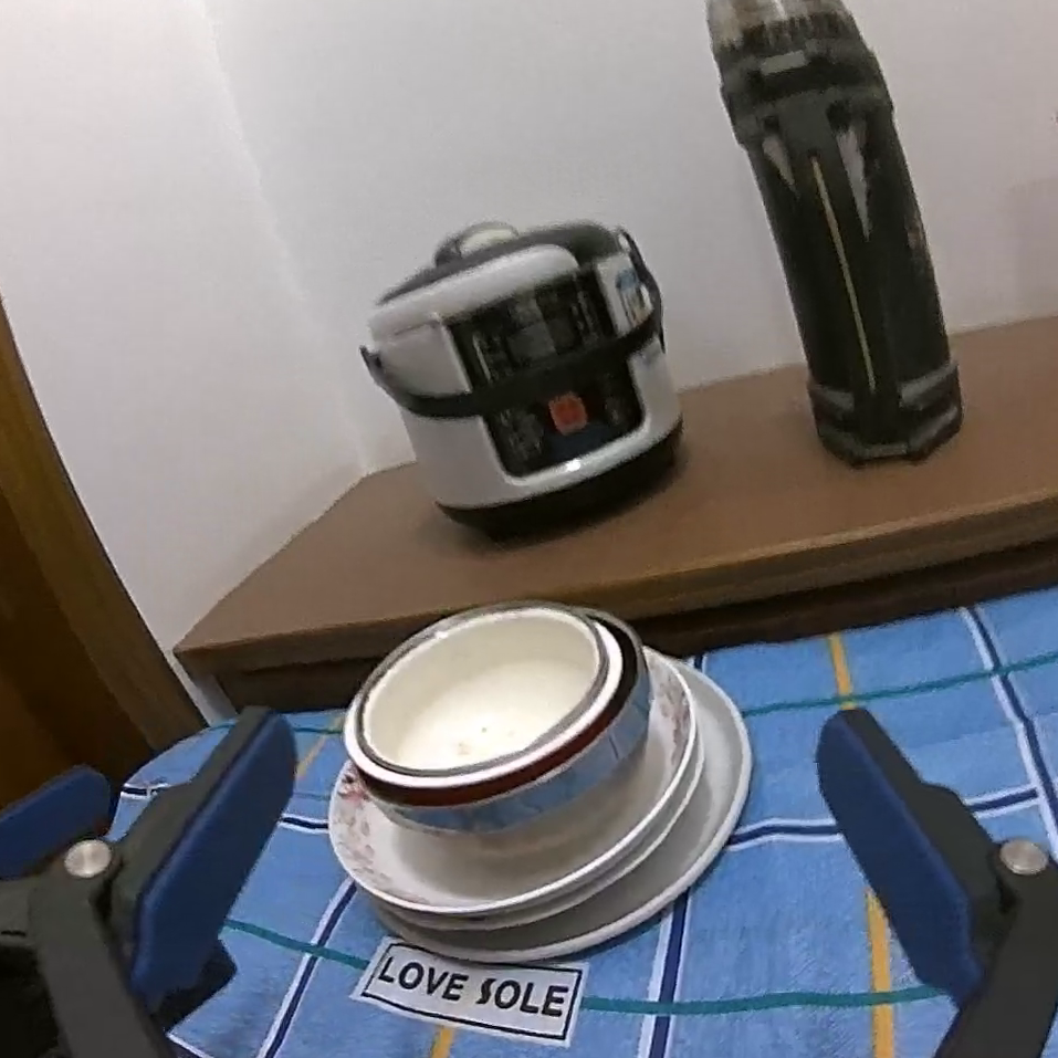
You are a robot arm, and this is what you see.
Which way, right or left in the image, would the rice cooker be shoved if the black flask were pushed straight into it?

left

If you stood behind the lens, would the black flask be on your right compared to the rice cooker?

yes

Splitting the photo down the middle, which half would be safe to throw away if the part of the wooden sideboard at (794, 525) is needed, right or left?

left

To get the wooden sideboard at (794, 525) centred in the shot as soon as possible, should the camera turn right or left?

right

